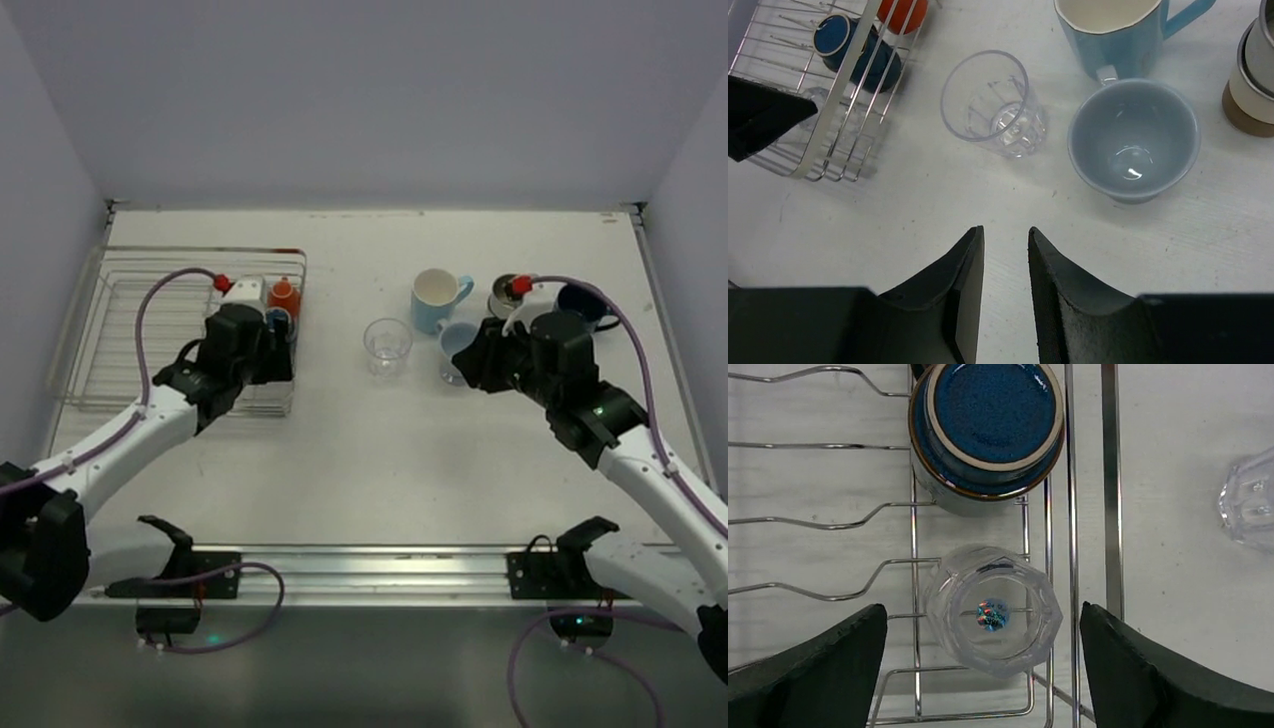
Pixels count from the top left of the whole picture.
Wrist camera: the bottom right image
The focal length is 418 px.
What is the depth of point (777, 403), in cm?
24.2
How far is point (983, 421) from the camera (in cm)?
14.8
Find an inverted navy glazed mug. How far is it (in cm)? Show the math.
Pixel: (986, 421)
Edge pixels: (909, 429), (1062, 410)
Span in the image = √((1062 − 909)² + (429 − 410)²) = 154 px
Actual span ≈ 5.9 cm
Depth = focal length × actual span / span in the image = 418 × 5.9 / 154 = 16.0 cm
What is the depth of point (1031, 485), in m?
0.166
